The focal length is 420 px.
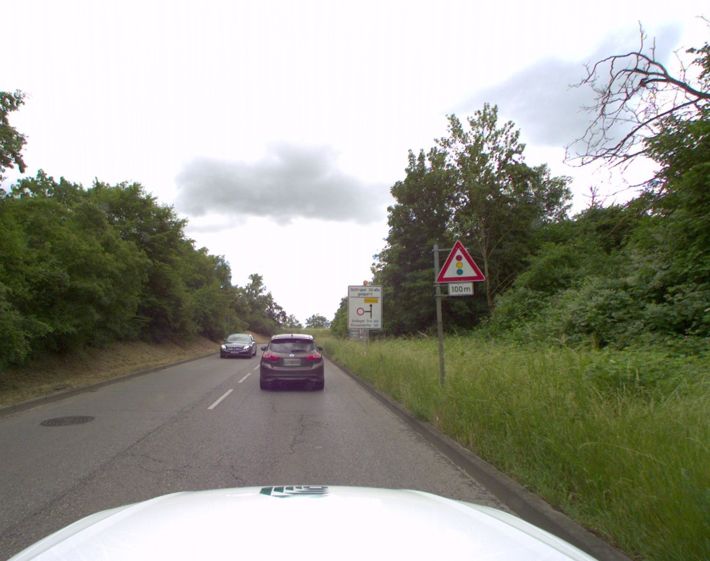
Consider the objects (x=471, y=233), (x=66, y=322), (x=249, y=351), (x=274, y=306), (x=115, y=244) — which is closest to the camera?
(x=66, y=322)

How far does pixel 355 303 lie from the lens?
19627 mm

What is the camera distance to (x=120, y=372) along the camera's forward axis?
12.5m

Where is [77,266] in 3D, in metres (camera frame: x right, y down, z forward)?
(-8.35, -0.45, 11.47)

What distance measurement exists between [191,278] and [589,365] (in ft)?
95.0

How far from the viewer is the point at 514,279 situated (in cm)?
2495

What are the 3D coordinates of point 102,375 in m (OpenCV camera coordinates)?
(-8.01, 2.92, 11.87)

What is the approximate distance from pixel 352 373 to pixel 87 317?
8.77 m

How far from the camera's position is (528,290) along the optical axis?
20.3 m

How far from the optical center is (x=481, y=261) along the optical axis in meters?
30.4

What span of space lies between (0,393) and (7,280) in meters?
2.73

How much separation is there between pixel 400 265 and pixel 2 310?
86.9ft

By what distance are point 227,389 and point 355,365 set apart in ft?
17.2

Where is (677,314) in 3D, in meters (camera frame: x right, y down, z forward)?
(7.56, 0.92, 11.42)

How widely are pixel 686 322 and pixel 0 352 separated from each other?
1612 centimetres

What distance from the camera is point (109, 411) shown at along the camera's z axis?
7323 millimetres

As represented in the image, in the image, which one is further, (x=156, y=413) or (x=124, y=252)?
(x=124, y=252)

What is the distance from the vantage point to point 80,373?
12065mm

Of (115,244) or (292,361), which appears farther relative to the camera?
(115,244)

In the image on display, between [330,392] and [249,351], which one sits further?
[249,351]

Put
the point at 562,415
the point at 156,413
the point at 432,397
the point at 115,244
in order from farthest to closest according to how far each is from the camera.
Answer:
the point at 115,244 > the point at 156,413 > the point at 432,397 > the point at 562,415

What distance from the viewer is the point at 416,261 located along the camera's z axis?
3374cm

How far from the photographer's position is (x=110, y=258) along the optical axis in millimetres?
12348
